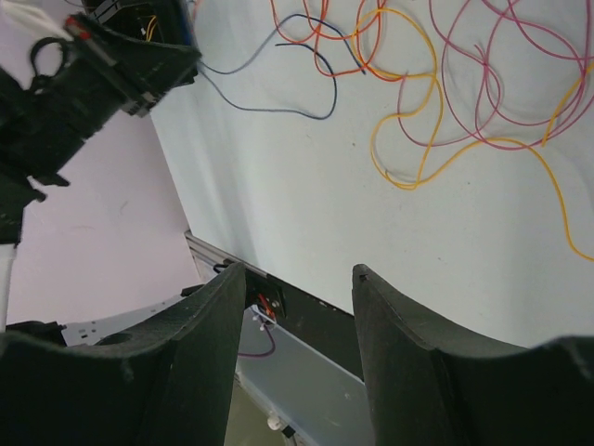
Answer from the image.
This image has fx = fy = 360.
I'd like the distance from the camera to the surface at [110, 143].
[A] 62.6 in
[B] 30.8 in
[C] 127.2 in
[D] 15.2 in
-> B
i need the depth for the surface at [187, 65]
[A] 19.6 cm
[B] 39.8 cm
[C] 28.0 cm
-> B
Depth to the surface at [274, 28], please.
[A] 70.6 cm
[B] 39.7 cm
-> B
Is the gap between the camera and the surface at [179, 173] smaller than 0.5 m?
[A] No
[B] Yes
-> A
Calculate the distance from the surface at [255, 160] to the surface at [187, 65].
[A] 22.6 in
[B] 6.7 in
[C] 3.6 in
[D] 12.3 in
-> B
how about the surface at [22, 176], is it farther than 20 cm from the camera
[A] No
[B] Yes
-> B
